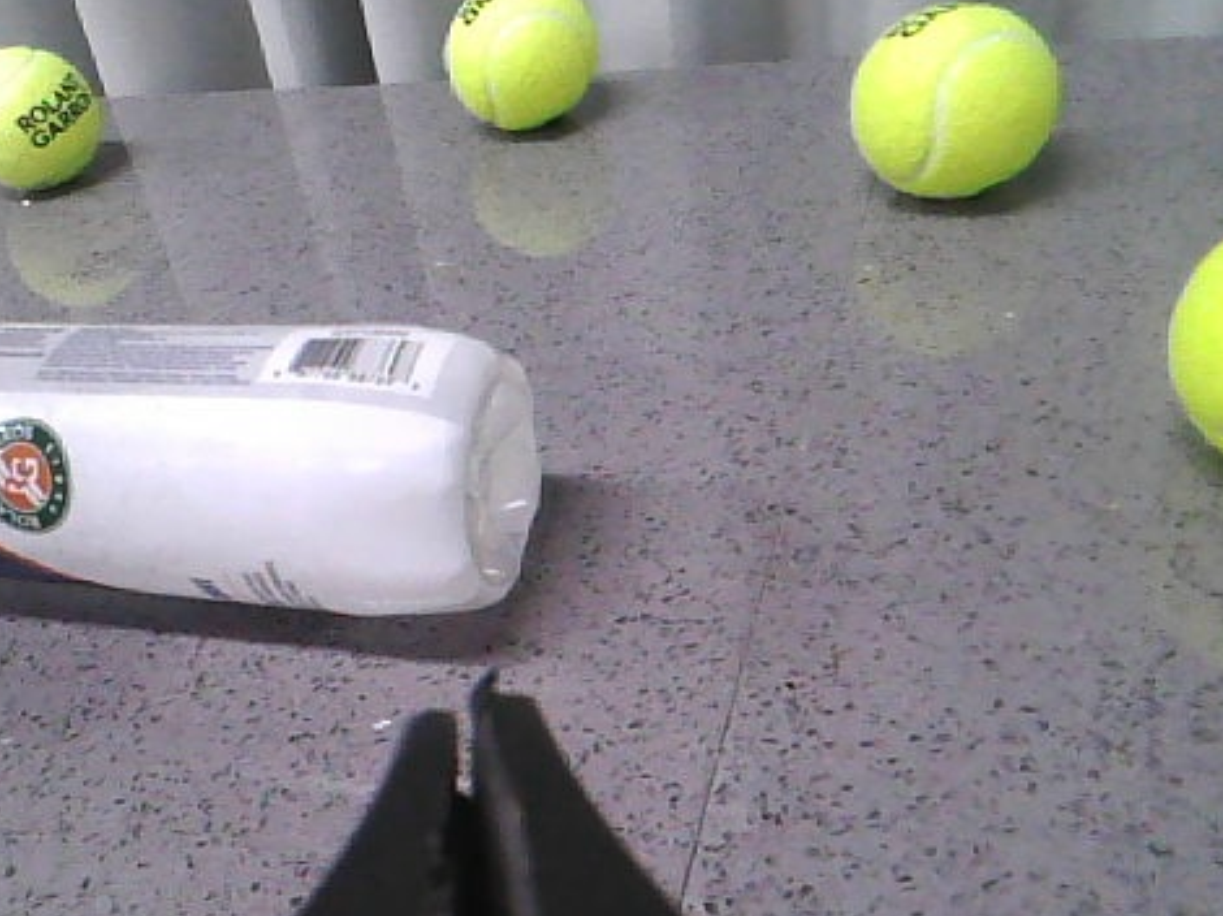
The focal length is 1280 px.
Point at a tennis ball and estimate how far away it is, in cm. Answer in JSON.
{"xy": [958, 94], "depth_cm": 42.3}
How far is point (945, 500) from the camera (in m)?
0.333
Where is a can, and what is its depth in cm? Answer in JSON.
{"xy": [297, 467], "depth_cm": 28.7}
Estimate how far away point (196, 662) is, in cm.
33.7
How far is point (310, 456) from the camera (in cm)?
28.6
